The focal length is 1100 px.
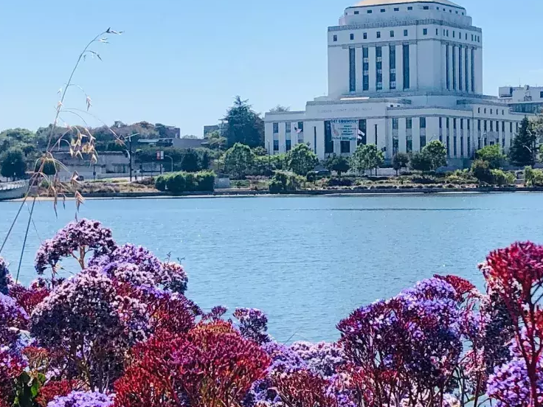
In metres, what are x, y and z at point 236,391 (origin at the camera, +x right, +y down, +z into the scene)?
(-0.09, 0.50, 2.96)

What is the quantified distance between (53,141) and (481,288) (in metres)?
3.03

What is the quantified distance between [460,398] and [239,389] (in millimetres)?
1941

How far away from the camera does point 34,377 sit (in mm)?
4874

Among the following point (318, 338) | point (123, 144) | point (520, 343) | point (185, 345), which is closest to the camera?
point (520, 343)

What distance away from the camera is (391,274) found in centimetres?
2401

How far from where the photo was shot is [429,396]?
4.07m

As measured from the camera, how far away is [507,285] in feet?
7.83

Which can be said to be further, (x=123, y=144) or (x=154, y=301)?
(x=123, y=144)

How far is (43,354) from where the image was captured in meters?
4.64

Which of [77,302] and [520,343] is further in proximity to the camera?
[77,302]

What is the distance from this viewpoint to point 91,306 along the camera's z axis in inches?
161

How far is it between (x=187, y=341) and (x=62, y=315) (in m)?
1.27

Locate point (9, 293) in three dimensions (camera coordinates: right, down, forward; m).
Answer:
(-1.67, 0.58, 7.07)

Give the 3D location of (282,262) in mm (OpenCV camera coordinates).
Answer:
(300, 1513, 28364)

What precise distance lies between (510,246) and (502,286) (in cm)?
12

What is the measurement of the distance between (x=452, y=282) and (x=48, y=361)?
1.95 meters

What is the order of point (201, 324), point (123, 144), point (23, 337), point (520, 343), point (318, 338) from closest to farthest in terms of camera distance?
point (520, 343) → point (201, 324) → point (23, 337) → point (123, 144) → point (318, 338)

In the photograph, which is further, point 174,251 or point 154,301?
point 174,251

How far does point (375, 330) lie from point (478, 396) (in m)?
0.61

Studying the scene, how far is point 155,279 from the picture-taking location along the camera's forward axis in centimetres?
569

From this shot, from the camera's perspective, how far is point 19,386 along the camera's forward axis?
14.9ft

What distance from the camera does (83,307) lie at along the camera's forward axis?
13.5 ft
